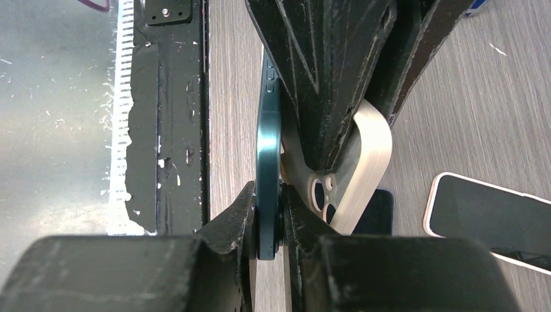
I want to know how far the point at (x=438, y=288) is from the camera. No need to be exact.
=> It's roughly 0.03 meters from the lens.
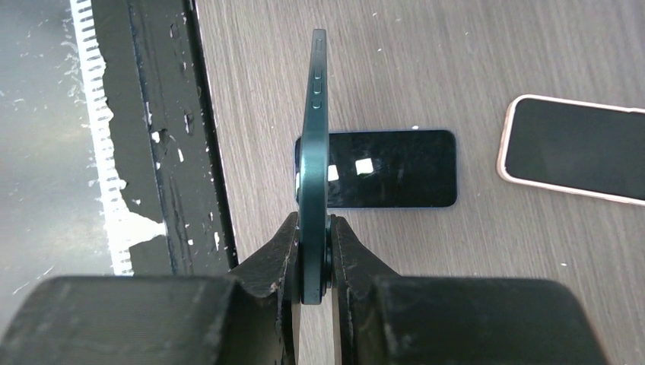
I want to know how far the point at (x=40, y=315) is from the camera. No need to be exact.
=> It's roughly 0.03 meters from the lens.
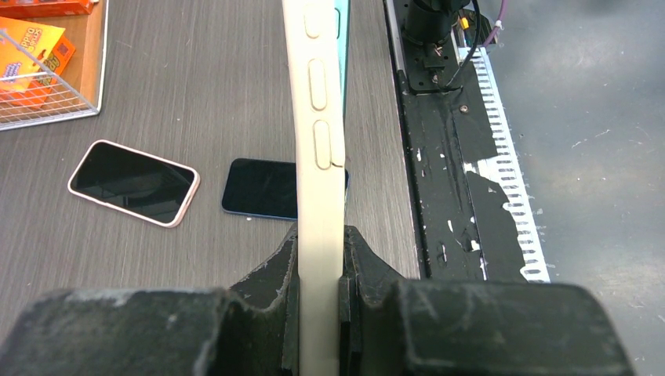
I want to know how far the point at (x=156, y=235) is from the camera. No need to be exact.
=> It's roughly 0.39 meters from the lens.
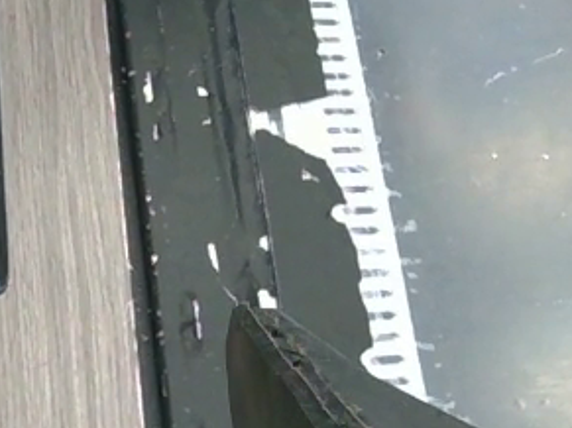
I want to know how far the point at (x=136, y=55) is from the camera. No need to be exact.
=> It's roughly 0.44 meters from the lens.
